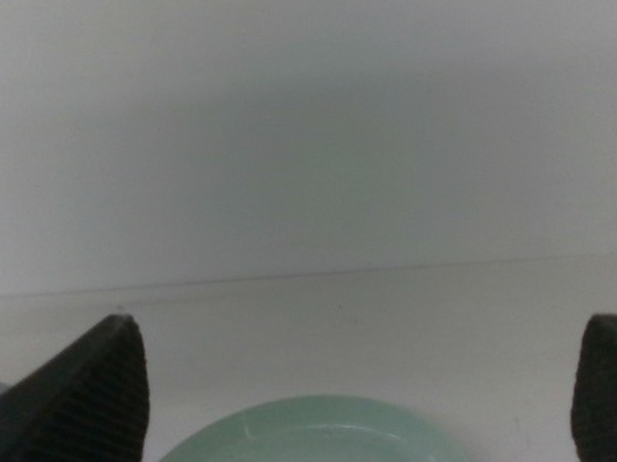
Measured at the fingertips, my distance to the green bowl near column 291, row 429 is 344 mm.
